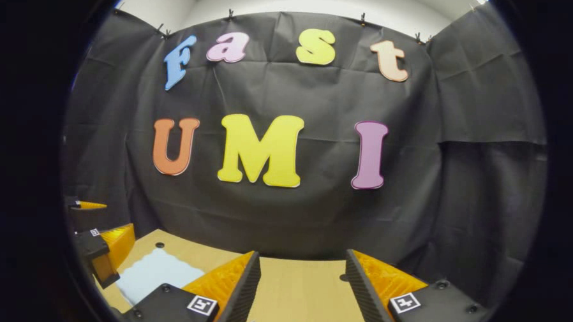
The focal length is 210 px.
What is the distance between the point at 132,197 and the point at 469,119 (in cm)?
181.2

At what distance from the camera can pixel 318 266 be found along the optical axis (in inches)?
31.58

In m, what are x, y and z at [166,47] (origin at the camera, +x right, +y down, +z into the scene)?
(-0.707, -0.773, 0.902)

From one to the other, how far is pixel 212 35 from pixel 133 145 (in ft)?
2.53

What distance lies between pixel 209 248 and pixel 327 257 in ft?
1.86

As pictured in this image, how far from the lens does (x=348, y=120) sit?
840mm

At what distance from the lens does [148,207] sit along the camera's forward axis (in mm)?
929

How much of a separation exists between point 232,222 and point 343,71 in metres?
0.92

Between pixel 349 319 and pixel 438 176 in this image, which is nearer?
pixel 349 319

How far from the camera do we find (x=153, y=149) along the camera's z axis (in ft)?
2.89

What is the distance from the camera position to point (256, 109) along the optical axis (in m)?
0.85

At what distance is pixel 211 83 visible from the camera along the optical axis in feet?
2.88

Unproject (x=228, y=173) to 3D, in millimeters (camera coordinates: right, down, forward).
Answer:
(-243, 55, 851)

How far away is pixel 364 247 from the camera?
843mm

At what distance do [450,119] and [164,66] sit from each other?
1.55 meters

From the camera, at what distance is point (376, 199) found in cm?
85.4

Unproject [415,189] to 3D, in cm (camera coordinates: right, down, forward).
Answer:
(61.4, 13.8, 86.0)

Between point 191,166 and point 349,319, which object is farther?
point 191,166

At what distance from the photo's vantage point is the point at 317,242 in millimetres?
847

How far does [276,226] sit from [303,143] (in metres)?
0.41
